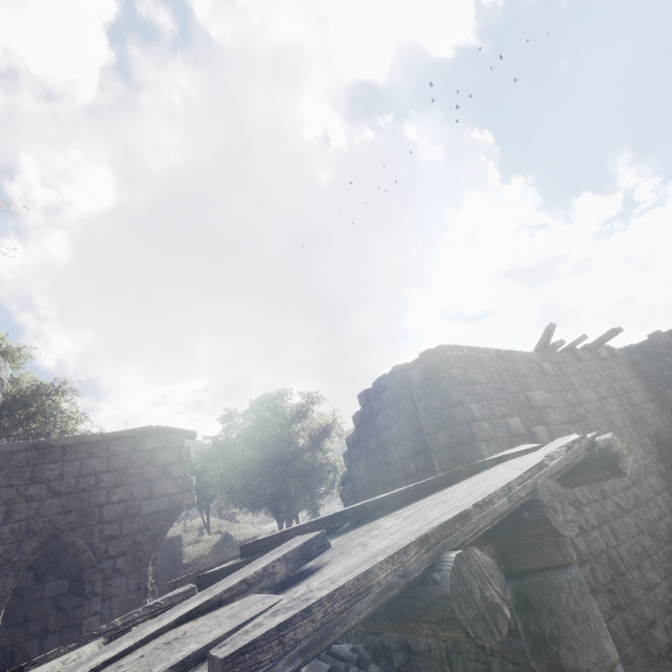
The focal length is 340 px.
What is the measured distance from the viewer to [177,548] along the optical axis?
20328 millimetres

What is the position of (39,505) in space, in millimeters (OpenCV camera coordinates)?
(-7256, 4148, 8219)

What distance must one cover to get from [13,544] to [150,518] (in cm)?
277

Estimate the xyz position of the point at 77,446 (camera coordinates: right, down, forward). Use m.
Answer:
(-7.03, 3.01, 9.12)

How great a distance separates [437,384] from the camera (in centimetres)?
696

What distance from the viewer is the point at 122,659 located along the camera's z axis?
1434 millimetres

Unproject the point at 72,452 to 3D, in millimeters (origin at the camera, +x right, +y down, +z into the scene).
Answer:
(-7070, 3119, 9031)

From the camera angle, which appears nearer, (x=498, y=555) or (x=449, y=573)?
(x=449, y=573)

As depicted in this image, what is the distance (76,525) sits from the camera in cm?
834

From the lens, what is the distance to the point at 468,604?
3.94 feet

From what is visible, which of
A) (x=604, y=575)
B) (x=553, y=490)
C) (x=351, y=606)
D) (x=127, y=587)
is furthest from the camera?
(x=127, y=587)

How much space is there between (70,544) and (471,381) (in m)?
10.1

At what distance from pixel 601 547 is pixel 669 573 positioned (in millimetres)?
2186

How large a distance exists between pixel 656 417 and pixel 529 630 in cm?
1237

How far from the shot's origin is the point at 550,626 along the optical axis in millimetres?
2020

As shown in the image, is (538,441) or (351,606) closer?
(351,606)

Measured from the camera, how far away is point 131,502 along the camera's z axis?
9047 millimetres

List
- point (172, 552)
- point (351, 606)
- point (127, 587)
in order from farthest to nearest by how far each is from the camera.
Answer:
point (172, 552) > point (127, 587) > point (351, 606)

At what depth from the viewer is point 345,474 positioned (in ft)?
34.1

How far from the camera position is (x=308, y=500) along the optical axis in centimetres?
1894

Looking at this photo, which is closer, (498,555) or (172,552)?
(498,555)

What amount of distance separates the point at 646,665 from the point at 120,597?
35.2 ft

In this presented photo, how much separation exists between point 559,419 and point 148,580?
10.9m
